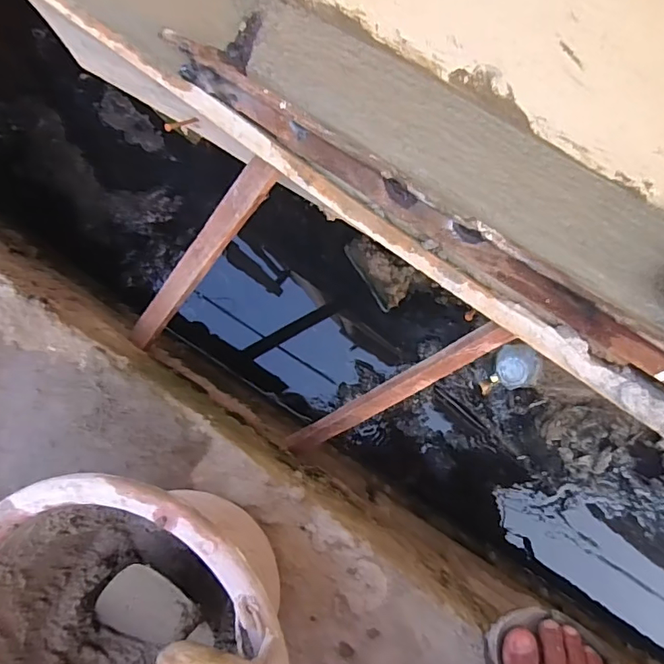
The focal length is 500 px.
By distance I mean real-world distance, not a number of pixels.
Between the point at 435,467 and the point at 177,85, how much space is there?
0.627m

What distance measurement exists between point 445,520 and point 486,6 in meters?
0.664

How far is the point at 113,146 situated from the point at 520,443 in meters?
0.846

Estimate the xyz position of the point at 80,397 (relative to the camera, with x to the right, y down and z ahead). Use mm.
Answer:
(-248, 65, 494)

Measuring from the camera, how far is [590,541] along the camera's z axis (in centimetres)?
75.6

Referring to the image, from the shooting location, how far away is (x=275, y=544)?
1.501 ft

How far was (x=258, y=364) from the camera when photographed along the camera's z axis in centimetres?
111.8

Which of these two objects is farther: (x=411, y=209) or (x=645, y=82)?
(x=411, y=209)

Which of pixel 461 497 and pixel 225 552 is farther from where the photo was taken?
pixel 461 497

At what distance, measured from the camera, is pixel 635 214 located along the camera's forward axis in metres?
0.365

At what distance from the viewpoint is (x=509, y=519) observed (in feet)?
2.555

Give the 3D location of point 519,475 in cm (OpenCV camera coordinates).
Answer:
(29.9, 23.0, 78.5)

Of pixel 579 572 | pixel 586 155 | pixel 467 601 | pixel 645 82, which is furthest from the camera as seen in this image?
pixel 579 572

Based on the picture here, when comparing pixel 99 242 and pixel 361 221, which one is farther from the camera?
pixel 99 242

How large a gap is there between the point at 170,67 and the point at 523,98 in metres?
0.293

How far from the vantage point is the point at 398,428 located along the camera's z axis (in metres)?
0.795

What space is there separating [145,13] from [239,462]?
40.8 centimetres

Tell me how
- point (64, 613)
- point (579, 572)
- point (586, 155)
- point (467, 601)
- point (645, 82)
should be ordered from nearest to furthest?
point (645, 82) → point (586, 155) → point (64, 613) → point (467, 601) → point (579, 572)

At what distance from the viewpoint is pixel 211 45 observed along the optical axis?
1.431ft

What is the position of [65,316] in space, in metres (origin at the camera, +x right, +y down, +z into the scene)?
(-0.273, -0.016, 0.518)

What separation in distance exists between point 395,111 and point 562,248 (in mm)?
167

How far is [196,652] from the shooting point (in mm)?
288

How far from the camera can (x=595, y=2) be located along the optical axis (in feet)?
0.854
